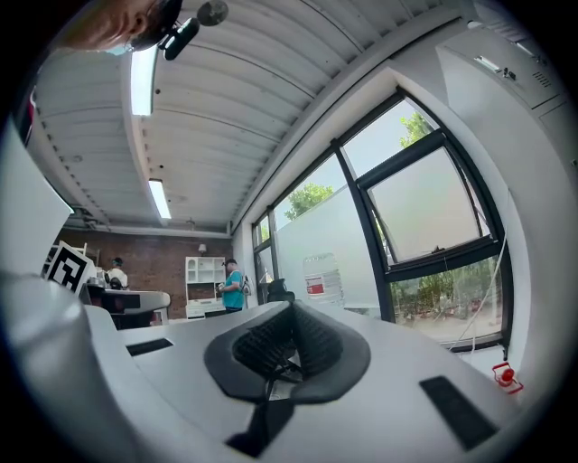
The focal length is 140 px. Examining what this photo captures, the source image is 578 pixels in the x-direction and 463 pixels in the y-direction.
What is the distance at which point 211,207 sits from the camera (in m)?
3.081

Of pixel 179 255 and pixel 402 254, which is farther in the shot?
pixel 179 255

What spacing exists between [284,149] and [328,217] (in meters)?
1.098

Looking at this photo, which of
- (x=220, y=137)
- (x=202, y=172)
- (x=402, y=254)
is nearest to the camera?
(x=402, y=254)

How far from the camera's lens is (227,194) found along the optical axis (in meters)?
2.761

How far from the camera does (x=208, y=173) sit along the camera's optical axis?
6.794ft

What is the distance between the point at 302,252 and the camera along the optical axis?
200.9 centimetres

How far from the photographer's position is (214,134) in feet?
4.764

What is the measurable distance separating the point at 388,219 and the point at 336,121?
3.980ft

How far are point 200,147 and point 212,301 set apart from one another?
3531 mm

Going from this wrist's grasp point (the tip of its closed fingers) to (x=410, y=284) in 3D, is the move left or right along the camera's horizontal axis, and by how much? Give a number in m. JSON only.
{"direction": "right", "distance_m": 0.983}

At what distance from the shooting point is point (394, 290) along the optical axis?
965 millimetres

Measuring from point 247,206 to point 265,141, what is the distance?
156.7 cm

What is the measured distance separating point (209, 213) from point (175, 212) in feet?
2.893

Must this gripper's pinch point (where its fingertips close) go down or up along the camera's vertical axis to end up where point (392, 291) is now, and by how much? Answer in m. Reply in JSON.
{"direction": "down", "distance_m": 0.452}

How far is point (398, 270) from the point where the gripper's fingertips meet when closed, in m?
1.179

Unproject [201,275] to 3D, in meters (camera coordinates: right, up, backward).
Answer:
(-2.500, -1.177, -3.332)

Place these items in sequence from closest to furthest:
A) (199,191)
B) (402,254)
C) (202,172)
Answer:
(402,254)
(202,172)
(199,191)

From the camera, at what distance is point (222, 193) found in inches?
105.23

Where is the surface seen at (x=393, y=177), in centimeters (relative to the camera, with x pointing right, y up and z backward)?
(95.6, 52.1, -105.4)

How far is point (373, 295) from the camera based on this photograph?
113.9 centimetres

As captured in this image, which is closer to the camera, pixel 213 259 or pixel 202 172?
pixel 202 172

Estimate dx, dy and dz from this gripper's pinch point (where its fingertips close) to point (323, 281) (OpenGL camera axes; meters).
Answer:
(0.215, -0.257, -0.727)

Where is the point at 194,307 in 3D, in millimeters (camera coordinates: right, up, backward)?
(-2459, -1876, -2796)

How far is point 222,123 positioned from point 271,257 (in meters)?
2.297

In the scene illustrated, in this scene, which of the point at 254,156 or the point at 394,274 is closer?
the point at 394,274

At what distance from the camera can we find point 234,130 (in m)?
1.483
